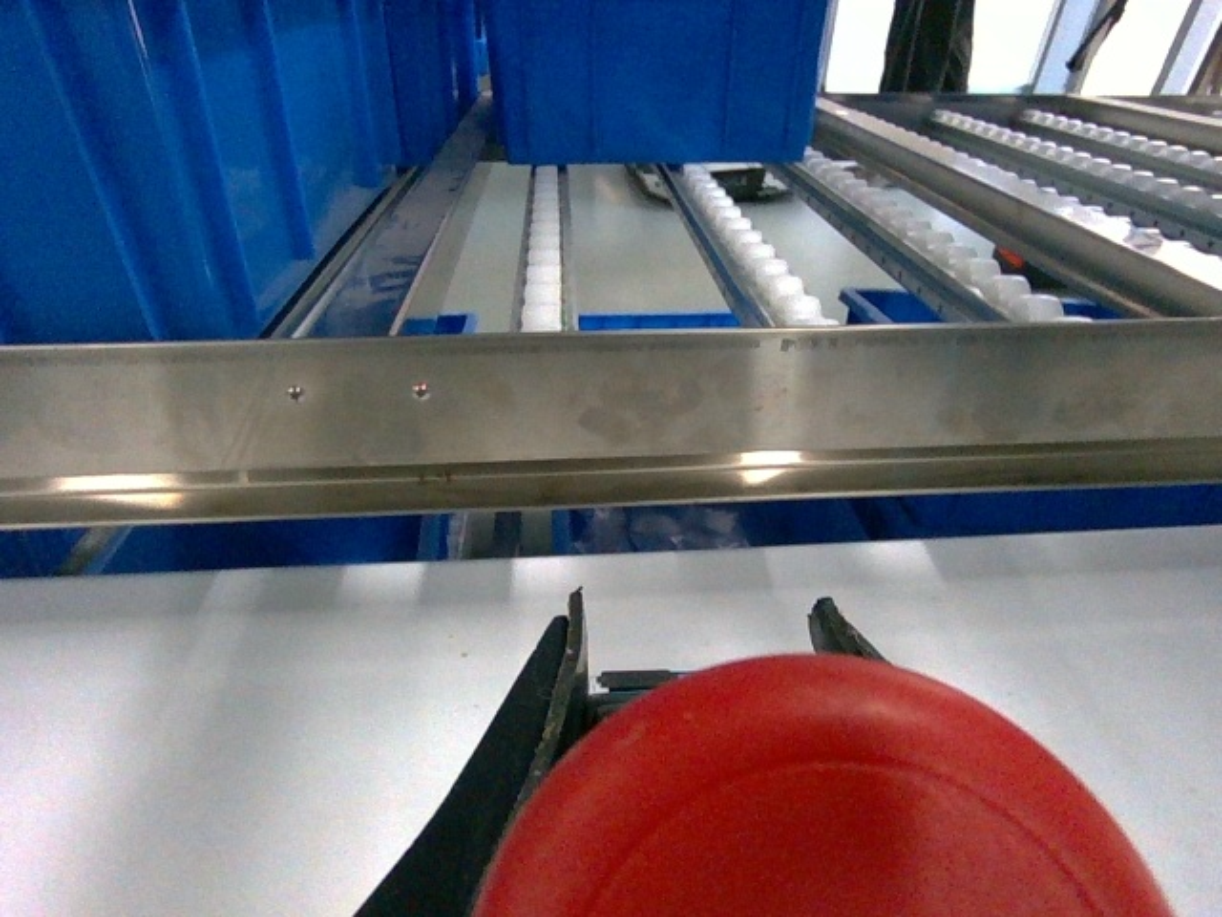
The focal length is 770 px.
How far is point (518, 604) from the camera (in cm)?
45.1
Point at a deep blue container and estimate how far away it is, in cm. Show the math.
Location: (600, 81)
Edges: (493, 82), (816, 82)
Apparent size = 816 - 493 = 323 px
Physical size ≈ 31.7 cm
Depth = focal length × physical size / apparent size = 770 × 31.7 / 323 = 75.6 cm
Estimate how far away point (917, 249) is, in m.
0.58
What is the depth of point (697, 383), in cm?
35.9
